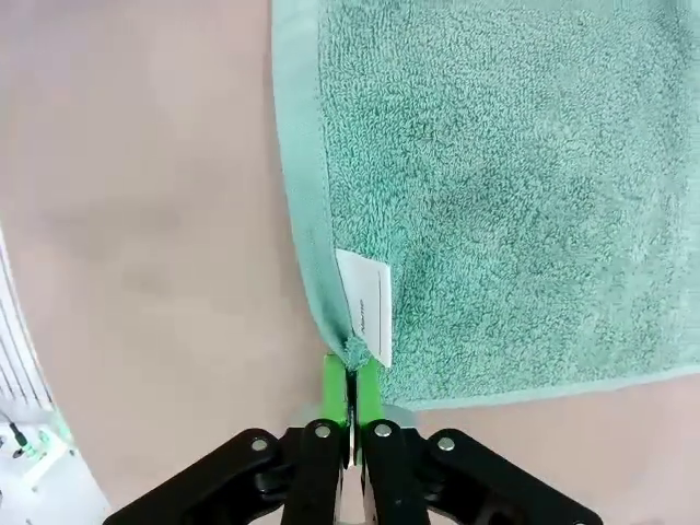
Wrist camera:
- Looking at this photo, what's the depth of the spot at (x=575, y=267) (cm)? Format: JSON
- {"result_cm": 14.3}
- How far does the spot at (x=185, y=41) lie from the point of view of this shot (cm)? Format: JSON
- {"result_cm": 12.8}
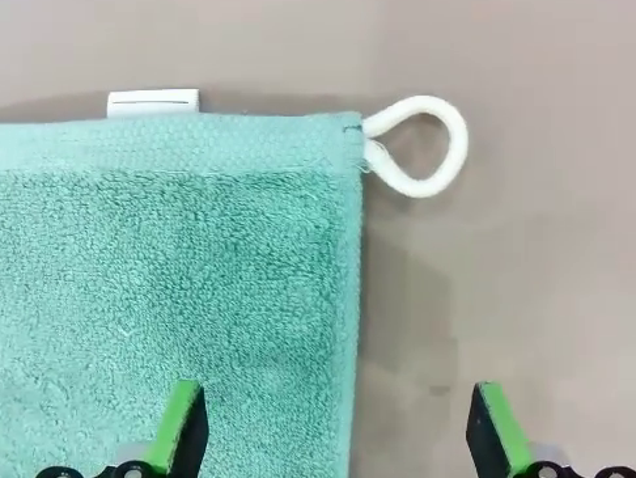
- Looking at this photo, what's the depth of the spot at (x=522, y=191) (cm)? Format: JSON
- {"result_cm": 13.3}
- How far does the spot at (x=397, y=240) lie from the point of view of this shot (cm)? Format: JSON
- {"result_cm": 14.1}
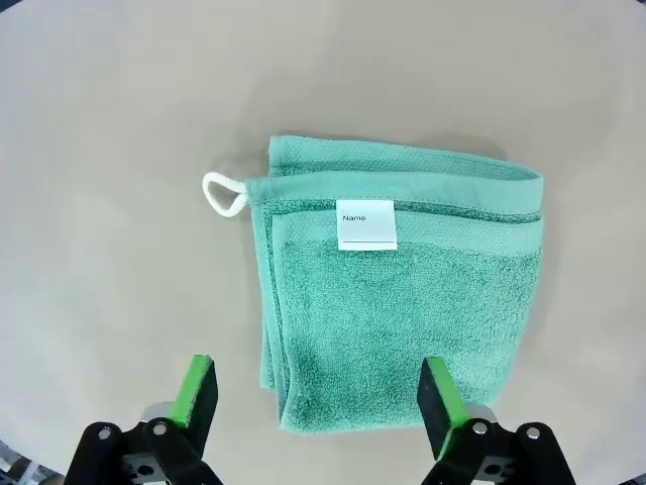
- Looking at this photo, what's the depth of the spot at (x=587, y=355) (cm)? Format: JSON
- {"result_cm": 25.2}
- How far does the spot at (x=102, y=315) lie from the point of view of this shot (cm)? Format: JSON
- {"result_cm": 26.3}
